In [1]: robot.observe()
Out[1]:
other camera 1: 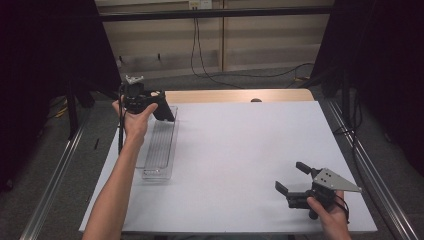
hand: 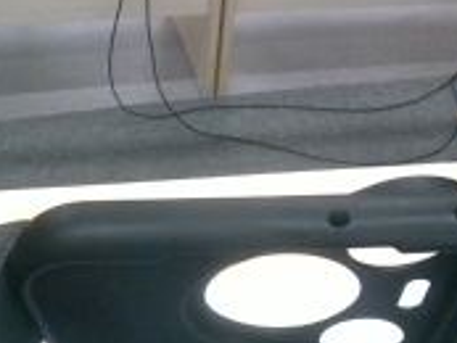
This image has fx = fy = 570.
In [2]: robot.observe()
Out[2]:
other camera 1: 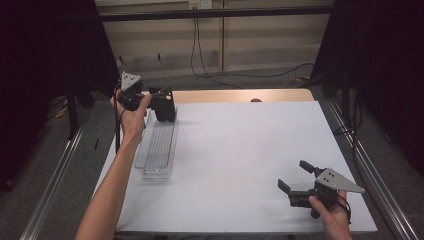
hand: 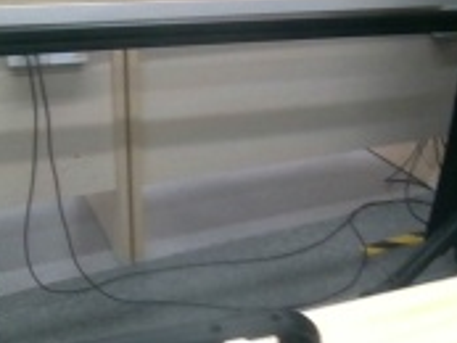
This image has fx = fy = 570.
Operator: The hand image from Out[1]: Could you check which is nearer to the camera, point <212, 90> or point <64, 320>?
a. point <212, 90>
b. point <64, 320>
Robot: b
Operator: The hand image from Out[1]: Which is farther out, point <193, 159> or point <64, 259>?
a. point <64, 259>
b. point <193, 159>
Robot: b
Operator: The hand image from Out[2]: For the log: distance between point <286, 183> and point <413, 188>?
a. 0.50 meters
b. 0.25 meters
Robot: a
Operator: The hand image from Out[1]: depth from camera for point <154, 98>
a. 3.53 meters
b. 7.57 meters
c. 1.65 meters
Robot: c
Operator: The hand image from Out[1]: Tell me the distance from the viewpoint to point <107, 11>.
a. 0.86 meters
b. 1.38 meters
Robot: b
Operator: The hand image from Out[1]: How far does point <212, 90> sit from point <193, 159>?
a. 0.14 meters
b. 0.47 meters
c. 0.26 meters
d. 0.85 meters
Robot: c
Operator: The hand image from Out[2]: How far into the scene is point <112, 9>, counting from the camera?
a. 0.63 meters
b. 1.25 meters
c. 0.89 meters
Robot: b
